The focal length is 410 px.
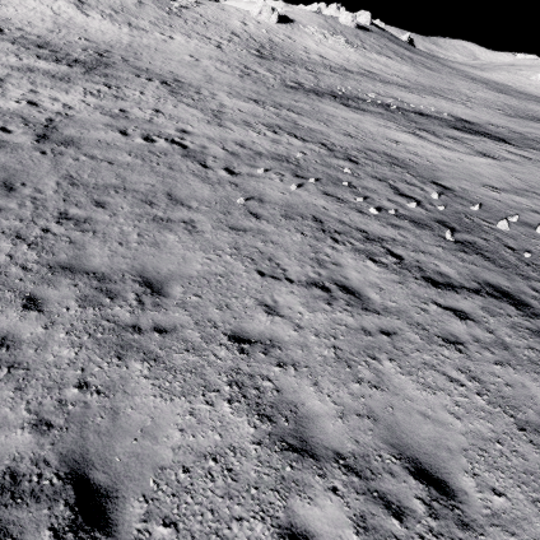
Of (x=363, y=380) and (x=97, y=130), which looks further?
(x=97, y=130)

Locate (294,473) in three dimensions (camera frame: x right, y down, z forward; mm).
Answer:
(344, 2546, 5323)

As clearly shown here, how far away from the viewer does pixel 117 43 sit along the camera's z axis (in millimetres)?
34079

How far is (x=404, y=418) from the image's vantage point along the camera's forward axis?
20.2 feet

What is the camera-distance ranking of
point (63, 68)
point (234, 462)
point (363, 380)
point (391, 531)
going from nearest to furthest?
1. point (391, 531)
2. point (234, 462)
3. point (363, 380)
4. point (63, 68)

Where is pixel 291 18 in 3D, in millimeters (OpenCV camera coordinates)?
(3344, -38637, 60008)

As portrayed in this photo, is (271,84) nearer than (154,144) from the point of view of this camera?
No

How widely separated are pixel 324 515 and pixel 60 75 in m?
25.0

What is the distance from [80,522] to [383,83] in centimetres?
4676

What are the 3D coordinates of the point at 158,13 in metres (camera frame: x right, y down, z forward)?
(-12.48, -29.24, 46.00)

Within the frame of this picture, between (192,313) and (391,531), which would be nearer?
(391,531)

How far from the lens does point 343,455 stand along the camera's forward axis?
18.3 ft

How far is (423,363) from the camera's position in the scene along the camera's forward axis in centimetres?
718

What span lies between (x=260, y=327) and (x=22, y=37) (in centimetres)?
3332

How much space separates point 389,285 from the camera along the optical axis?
30.2ft

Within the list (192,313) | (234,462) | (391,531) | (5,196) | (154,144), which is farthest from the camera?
(154,144)

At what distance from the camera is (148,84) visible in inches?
934

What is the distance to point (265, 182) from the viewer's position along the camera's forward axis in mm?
13723

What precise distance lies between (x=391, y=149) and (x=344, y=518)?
1829 centimetres

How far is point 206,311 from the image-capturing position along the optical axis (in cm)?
783

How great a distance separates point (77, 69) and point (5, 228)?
1913 cm

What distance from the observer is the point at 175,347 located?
6.98 meters

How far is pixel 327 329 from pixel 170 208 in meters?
5.88
